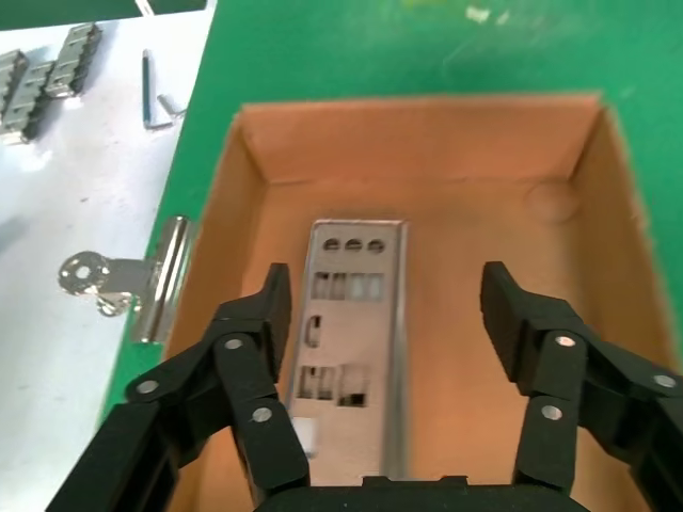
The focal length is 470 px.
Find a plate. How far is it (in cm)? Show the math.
Location: (355, 321)
Edge pixels: (294, 351), (405, 352)
Span in the image = sqrt((405 - 294)**2 + (352 - 351)**2) = 111 px
Physical span ~ 5.0 cm
Distance from the camera = focal length * physical span / span in the image = 470 * 5.0 / 111 = 21.2 cm
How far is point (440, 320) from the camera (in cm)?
22.0
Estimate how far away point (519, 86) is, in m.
0.288
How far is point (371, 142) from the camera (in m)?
0.243
